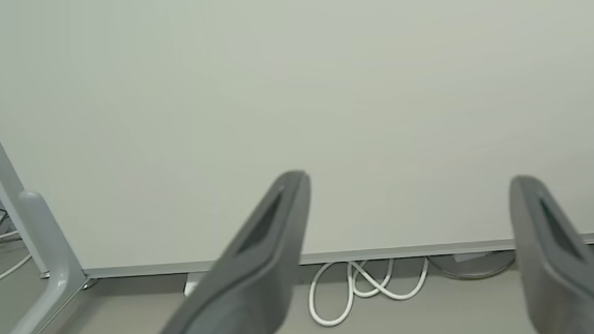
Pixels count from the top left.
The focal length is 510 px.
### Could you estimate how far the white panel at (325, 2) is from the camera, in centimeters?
64.1 cm

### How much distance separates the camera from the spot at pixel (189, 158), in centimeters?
81.3 cm

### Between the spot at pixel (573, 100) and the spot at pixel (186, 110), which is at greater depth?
the spot at pixel (186, 110)

